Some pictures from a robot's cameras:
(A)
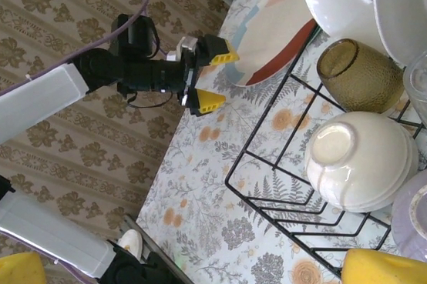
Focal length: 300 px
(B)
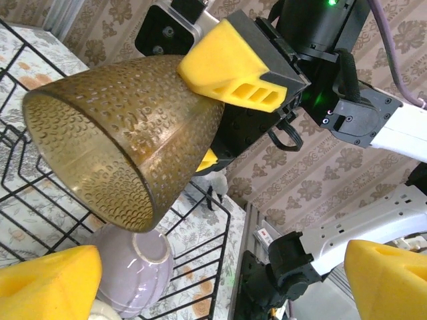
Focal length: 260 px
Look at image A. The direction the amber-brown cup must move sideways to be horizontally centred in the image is left.
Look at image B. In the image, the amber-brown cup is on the left.
